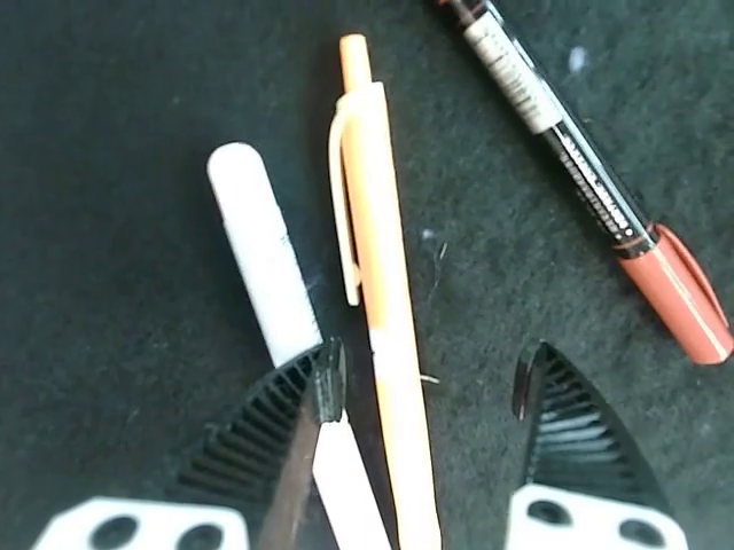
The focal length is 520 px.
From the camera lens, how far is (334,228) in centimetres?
15.5

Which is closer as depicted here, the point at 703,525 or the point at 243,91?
the point at 243,91

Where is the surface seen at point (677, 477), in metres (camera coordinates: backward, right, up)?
(-0.190, 0.115, -0.077)

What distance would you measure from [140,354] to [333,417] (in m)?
0.064

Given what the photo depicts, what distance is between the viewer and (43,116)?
0.447ft

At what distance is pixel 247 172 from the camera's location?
0.446 ft

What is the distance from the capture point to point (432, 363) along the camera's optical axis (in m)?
0.168

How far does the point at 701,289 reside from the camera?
16.2 centimetres

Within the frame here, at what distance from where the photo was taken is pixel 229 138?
0.475 ft

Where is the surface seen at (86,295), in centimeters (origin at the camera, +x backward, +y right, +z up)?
(-14.7, -7.7, -0.8)

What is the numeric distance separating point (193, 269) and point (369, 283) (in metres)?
0.051

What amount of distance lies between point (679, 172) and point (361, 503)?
146mm

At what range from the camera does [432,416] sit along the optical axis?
0.562ft

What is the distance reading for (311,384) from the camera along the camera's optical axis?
0.379ft

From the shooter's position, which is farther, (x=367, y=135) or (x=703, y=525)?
(x=703, y=525)

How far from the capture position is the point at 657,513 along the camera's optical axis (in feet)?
0.250

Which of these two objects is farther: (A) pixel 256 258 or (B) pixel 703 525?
(B) pixel 703 525

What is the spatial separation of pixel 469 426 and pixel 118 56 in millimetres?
152

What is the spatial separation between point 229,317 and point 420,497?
78 millimetres

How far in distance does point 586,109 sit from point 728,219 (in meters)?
0.065

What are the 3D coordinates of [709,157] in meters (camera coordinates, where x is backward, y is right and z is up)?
(-0.170, 0.113, 0.036)
